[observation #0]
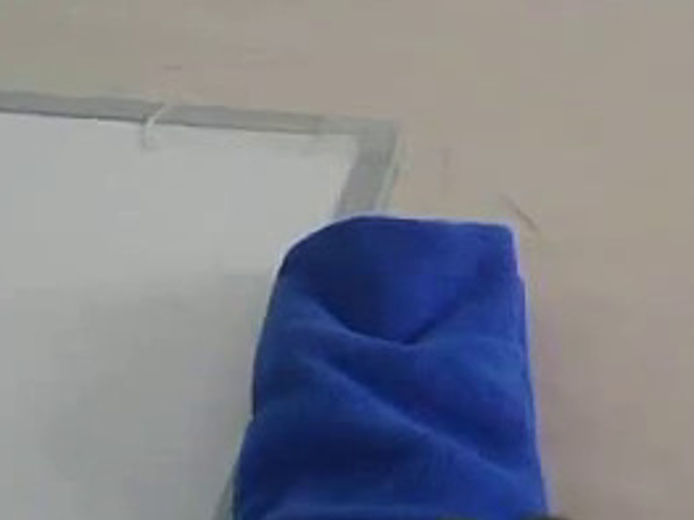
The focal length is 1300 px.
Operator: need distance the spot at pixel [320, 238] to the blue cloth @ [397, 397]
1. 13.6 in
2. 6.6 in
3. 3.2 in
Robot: 3.
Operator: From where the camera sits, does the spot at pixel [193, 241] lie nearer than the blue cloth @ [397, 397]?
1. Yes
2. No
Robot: 2.
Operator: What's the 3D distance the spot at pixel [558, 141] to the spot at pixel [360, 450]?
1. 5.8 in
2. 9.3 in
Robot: 2.
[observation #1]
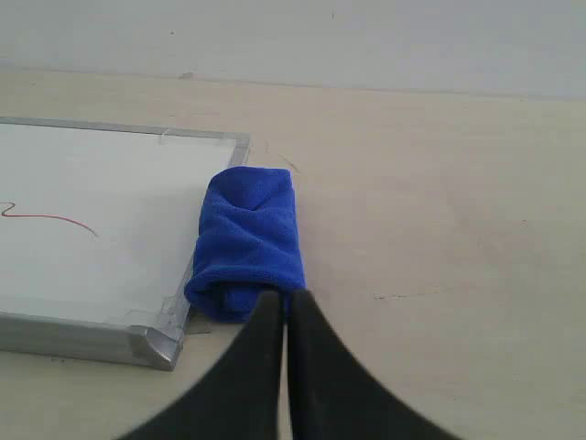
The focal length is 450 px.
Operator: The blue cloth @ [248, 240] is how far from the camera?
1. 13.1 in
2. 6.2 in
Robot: 1.
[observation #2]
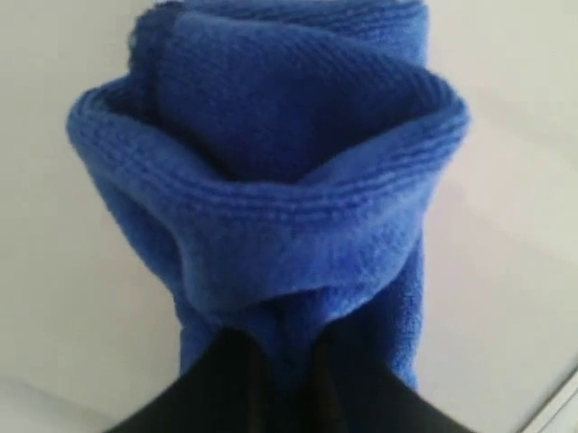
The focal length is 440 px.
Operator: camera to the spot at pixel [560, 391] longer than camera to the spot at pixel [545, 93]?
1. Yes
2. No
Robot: 1.
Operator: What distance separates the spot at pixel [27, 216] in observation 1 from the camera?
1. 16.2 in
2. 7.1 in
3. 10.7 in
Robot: 1.
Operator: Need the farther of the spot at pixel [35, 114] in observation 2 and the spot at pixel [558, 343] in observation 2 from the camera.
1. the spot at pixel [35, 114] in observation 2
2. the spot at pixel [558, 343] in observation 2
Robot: 2.
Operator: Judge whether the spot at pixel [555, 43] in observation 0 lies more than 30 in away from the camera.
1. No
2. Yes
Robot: 1.
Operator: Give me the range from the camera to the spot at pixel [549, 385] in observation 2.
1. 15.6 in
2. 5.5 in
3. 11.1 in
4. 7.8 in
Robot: 2.
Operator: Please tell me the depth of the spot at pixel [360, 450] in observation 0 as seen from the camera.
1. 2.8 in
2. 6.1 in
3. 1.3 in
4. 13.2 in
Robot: 4.
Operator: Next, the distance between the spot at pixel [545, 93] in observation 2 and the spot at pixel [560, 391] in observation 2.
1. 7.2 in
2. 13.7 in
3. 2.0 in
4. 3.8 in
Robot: 4.
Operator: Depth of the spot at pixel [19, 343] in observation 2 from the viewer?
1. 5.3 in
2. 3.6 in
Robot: 1.
